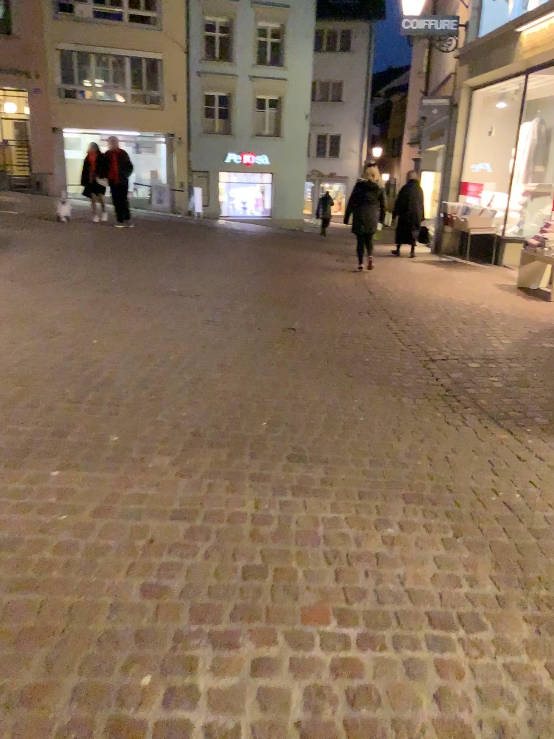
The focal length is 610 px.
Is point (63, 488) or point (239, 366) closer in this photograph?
point (63, 488)

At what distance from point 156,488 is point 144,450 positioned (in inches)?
14.6

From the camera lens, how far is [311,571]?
2.08 meters

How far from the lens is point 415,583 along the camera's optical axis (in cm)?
206

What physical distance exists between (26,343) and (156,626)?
2834 mm

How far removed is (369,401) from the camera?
12.3ft

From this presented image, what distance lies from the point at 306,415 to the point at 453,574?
1.45m

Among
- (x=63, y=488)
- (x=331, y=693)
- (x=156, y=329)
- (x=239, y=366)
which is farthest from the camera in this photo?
(x=156, y=329)

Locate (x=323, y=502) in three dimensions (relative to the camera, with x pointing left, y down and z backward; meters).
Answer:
(-0.19, 0.58, -2.53)

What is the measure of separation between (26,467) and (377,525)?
1.50 m

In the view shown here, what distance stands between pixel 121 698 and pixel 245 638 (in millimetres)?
379

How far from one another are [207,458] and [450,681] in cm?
148

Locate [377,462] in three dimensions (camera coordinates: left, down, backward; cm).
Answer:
(-49, 48, -295)

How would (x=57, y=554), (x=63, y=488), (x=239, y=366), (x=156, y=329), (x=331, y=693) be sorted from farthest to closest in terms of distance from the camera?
(x=156, y=329) > (x=239, y=366) > (x=63, y=488) > (x=57, y=554) > (x=331, y=693)

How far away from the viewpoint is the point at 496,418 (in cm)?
364

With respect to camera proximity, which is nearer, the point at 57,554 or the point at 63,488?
the point at 57,554

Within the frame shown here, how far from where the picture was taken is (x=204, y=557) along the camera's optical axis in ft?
6.95

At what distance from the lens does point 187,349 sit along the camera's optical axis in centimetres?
438

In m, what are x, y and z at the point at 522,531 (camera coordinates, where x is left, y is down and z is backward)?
(-0.97, 0.67, -2.42)

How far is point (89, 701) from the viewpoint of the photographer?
152cm

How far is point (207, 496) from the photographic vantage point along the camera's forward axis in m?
2.51

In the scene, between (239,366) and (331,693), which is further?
(239,366)

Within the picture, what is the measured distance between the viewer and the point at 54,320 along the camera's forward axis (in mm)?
4609
